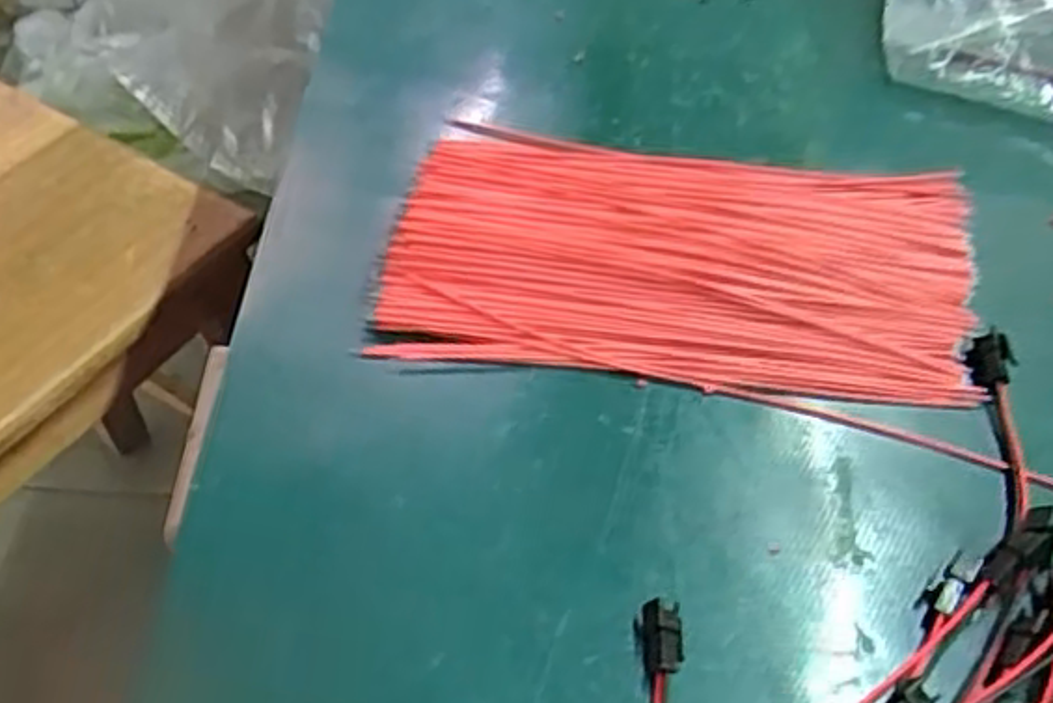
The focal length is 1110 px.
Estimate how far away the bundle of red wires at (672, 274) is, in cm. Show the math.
Endpoints: (384, 250), (971, 298)
Physical size ~ 18.4 cm
Size in the image = sqrt((971 - 384)**2 + (298 - 250)**2) = 589 px
Distance from the camera = focal length * physical size / size in the image = 1110 * 18.4 / 589 = 34.7 cm
